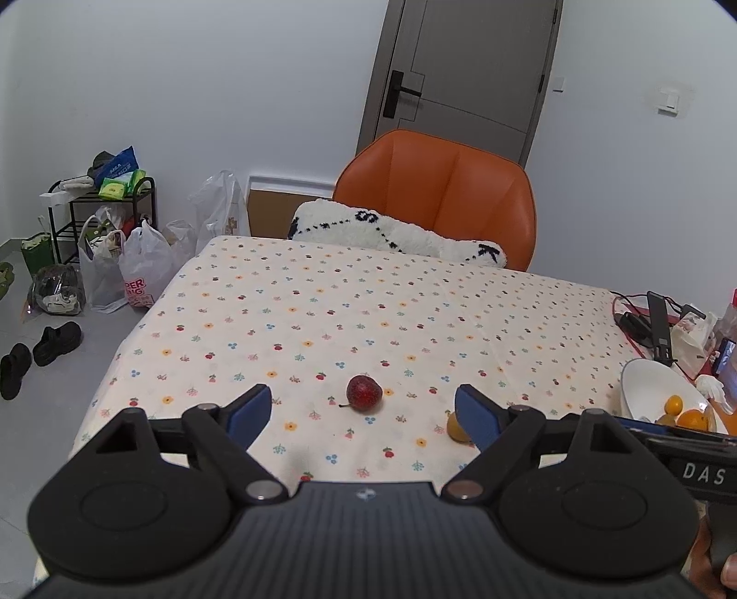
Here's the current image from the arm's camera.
Question: Which of the orange chair at 442,198 and the dark red fruit at 364,392 is at the front, depth-wise? Reply in plain English.
Answer: The dark red fruit is closer.

Question: Straight-line distance, the black stand at 659,327 to the bowl at 645,387? Reply in plain English.
Answer: Roughly 17.8 cm in a straight line.

Question: How far back from the lens is the surface at 500,518? Reply in plain English.
Answer: About 4.8 cm.

Question: What depth would a depth sensor at the camera report for the white fluffy cushion at 396,231? Reply in plain English.
Answer: Somewhere near 71.6 cm.

Question: Find which of the bowl at 645,387 and the black stand at 659,327 lies farther from the camera. Reply in plain English.
Answer: It would be the black stand.

Question: Which has the lower depth value, the flower-print tablecloth at 369,314 or the surface at 496,477? Reply in plain English.
Answer: The nearer one is the surface at 496,477.

Question: Estimate how far from the lens the surface at 604,147 is. Reply in plain English.
Answer: It's 101.3 cm away.

Question: Ranking the surface at 380,460 and the surface at 433,427 by distance from the camera, which comes out farther? Reply in plain English.
Answer: It would be the surface at 433,427.

